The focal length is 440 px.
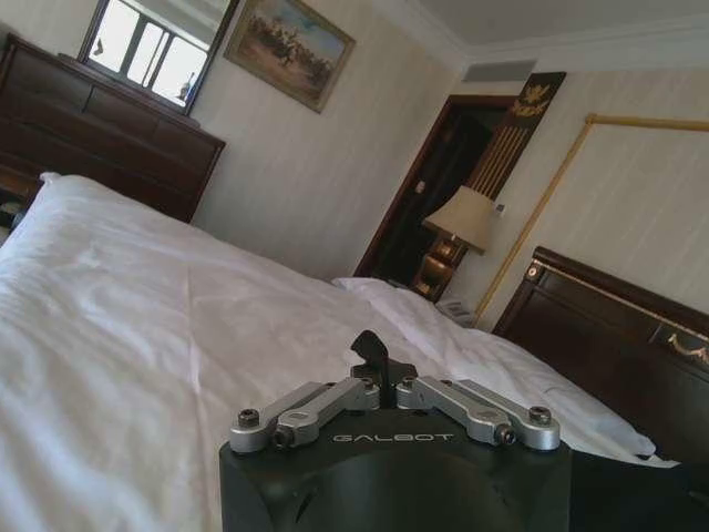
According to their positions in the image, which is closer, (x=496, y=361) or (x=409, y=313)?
(x=496, y=361)

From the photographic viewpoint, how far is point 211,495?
1.484ft

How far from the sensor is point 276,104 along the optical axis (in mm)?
3253

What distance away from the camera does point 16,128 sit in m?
2.311

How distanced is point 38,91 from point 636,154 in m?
3.133

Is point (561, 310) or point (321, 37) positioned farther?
point (321, 37)

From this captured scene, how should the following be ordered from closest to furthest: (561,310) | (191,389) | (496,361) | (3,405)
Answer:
(3,405) → (191,389) → (496,361) → (561,310)

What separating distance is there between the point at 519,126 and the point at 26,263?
2869 mm

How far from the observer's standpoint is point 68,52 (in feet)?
8.681

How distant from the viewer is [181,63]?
9.472 feet

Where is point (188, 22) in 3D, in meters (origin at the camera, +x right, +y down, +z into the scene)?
(-1.099, -1.626, 2.818)

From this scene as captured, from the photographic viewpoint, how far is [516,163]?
2829 mm

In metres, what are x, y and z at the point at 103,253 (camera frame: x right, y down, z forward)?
(-0.532, -0.040, 0.908)

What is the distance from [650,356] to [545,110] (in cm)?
169.4

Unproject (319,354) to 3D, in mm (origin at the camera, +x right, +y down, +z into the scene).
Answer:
(-85, 183, 978)

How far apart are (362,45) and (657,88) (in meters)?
2.032

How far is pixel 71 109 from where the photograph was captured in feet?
7.804

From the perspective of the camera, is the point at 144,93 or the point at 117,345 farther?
the point at 144,93

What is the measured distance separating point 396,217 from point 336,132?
2.929 feet

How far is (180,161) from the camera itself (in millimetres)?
2689

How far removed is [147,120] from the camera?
2.544 meters

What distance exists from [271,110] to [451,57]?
160.5 cm

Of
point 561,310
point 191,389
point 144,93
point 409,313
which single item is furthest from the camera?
point 144,93
